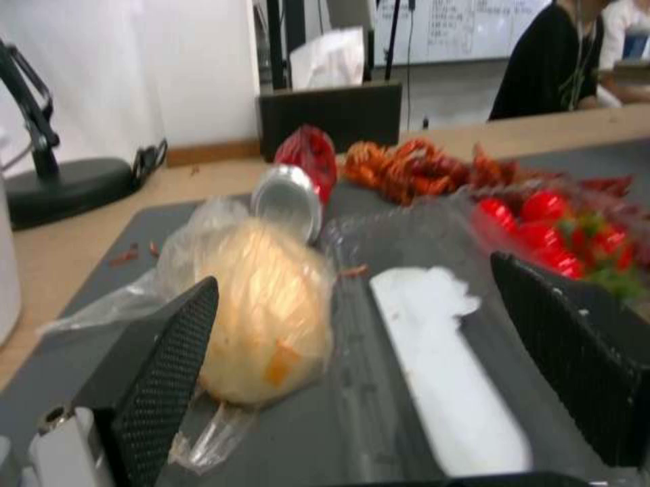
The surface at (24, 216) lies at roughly 350 mm from the camera.
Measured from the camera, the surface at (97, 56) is 503 mm away.
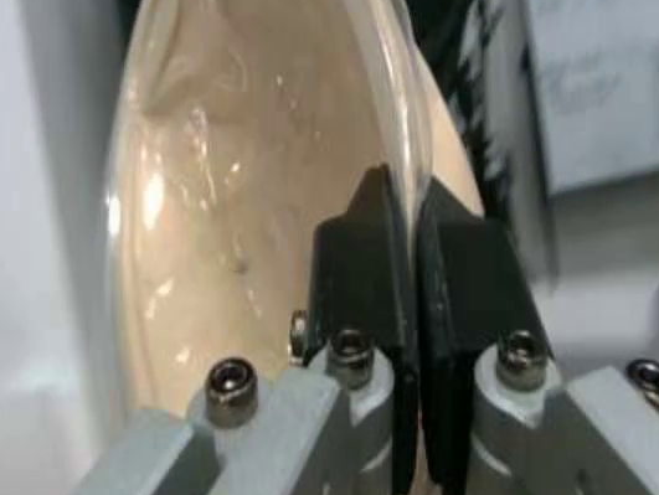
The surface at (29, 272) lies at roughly 842 mm from the camera.
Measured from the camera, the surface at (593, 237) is 2492 mm away.
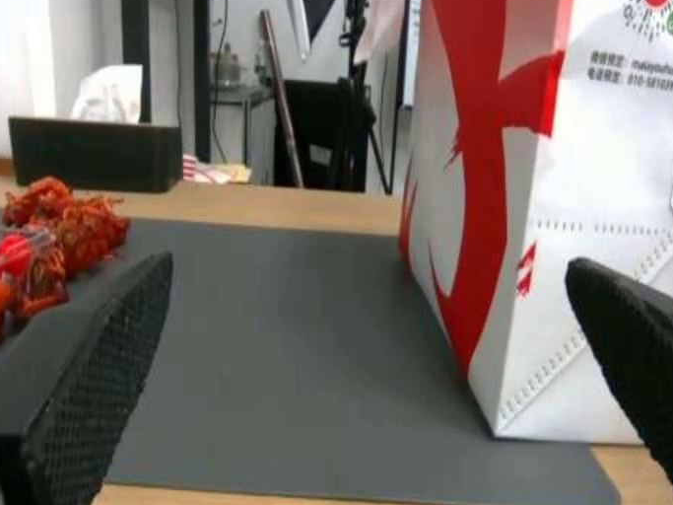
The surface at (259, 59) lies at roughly 2790 mm from the camera.
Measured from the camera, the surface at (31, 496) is 69 mm away.
